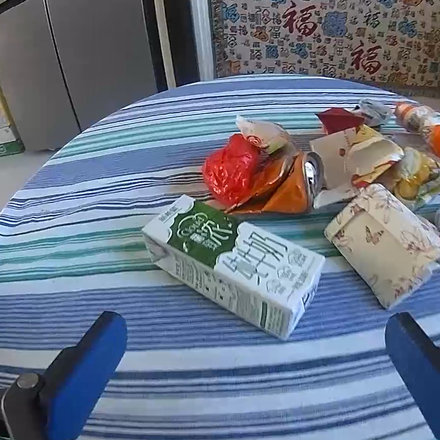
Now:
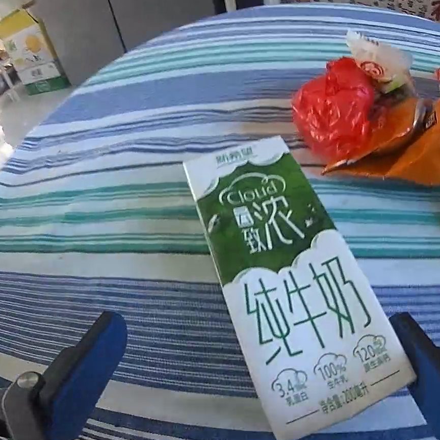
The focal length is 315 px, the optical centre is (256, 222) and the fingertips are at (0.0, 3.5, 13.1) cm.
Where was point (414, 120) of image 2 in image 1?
[281, 170]
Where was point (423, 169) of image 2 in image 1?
[286, 203]
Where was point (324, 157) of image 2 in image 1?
[225, 203]
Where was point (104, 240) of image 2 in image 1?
[84, 267]
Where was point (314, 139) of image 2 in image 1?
[216, 193]
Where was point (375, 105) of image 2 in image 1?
[262, 163]
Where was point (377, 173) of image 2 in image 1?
[256, 209]
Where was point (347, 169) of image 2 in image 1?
[238, 210]
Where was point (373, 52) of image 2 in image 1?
[252, 129]
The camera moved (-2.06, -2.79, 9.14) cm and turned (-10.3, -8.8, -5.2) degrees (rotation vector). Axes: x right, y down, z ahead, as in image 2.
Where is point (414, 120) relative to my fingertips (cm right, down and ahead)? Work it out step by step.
Same point in image 1: (281, 170)
Lens distortion: too large to triangulate
Depth: about 14.9 cm
Right of the camera: about 8.6 cm
Down from the camera: about -5.6 cm
From the fingertips = (right, down, depth) - fingertips = (8.6, -5.6, 14.9) - (0.0, 3.5, 13.1) = (8.6, -9.1, 1.8) cm
If I closed now, would that point be between the fingertips? no
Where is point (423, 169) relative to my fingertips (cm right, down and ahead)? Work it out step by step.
Same point in image 1: (286, 203)
Lens distortion: too large to triangulate
Depth: about 14.2 cm
Right of the camera: about 8.5 cm
Down from the camera: about -2.7 cm
From the fingertips = (right, down, depth) - fingertips = (8.5, -2.7, 14.2) - (0.0, 3.5, 13.1) = (8.5, -6.2, 1.1) cm
If I closed now, would that point be between the fingertips? no
